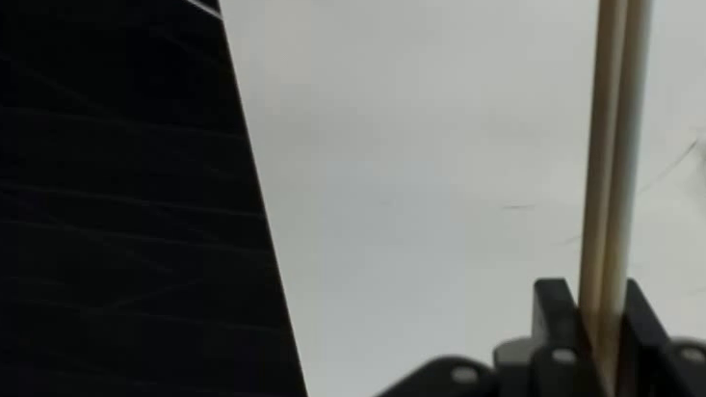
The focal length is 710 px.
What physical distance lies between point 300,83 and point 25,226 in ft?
4.737

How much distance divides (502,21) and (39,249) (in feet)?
5.082

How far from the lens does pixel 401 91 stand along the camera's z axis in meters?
0.303

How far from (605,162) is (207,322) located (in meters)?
1.633

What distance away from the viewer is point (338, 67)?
0.991ft

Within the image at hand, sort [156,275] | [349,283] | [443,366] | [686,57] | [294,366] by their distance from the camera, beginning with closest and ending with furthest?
[443,366], [686,57], [349,283], [156,275], [294,366]

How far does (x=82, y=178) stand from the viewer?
4.793ft

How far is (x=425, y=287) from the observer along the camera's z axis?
1.248 ft

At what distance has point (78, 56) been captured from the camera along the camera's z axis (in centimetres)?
127.5

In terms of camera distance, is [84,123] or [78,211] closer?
[84,123]

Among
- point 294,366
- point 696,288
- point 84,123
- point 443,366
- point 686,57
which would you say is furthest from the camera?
point 294,366

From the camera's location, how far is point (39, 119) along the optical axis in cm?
138.6

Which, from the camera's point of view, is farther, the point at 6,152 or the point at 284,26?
the point at 6,152

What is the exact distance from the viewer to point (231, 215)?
1.438 m

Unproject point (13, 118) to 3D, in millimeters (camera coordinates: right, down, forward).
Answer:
(-606, -141, 1397)

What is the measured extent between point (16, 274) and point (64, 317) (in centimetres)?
15.1

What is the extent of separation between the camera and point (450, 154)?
1.047 ft

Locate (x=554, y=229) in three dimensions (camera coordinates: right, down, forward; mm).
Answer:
(98, 15, 336)

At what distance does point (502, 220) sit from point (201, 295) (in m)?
1.363

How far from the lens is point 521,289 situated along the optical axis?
0.368m

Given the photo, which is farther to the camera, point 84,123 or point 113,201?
point 113,201

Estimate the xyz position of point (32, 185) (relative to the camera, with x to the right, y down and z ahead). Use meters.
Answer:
(-0.622, -0.021, 1.503)

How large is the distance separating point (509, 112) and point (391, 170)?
0.063 m
